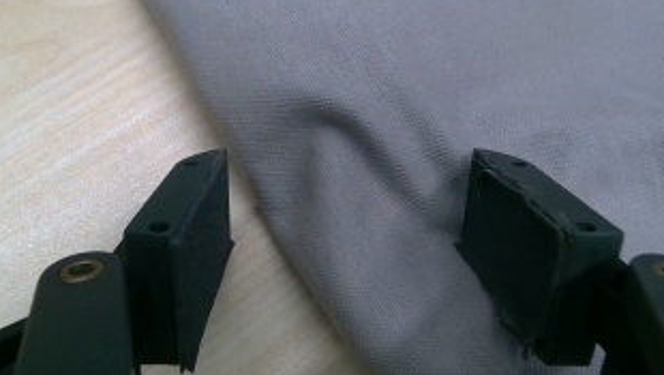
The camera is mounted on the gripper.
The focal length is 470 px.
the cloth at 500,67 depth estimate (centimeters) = 12.9
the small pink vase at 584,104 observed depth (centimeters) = No small pink vase in this image
